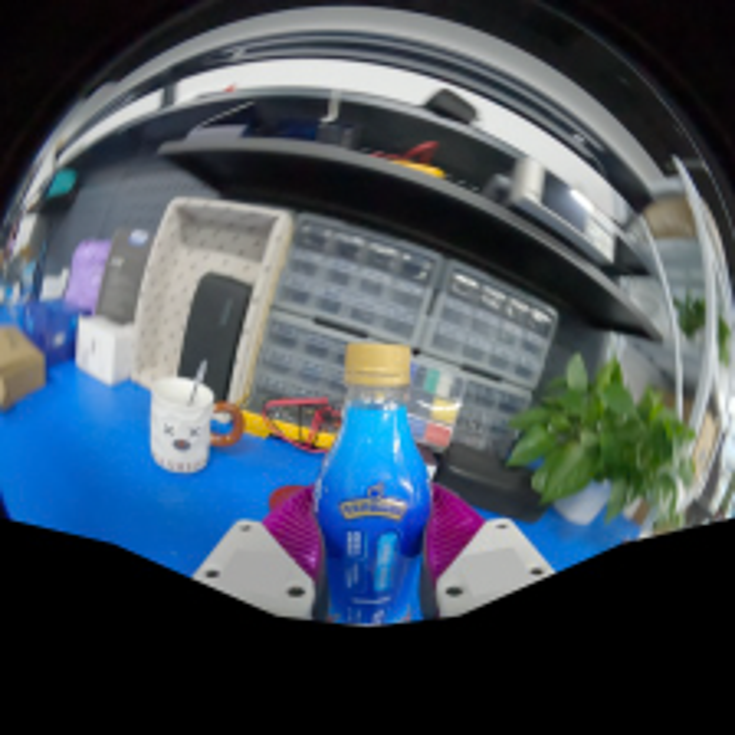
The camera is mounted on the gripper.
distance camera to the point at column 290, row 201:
593 millimetres
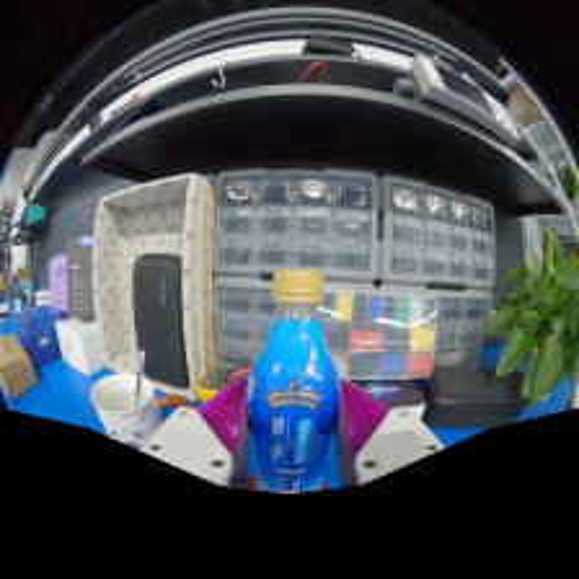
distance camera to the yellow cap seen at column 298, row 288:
109 millimetres
